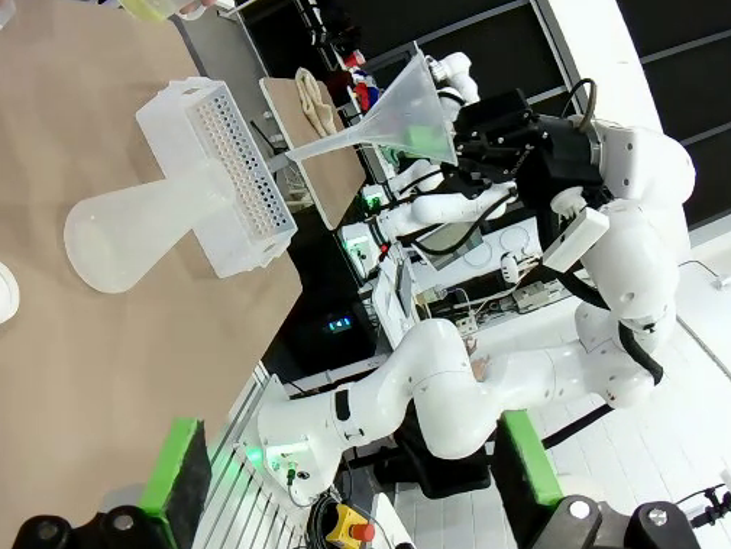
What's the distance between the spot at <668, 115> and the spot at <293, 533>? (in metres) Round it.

5.11 m.

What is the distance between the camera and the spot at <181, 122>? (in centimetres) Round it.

65 cm.

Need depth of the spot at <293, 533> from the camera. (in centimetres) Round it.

88 cm.

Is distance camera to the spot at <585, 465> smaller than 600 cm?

Yes.

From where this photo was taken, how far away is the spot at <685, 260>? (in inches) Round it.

181 in.

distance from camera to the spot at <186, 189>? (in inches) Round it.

18 in.

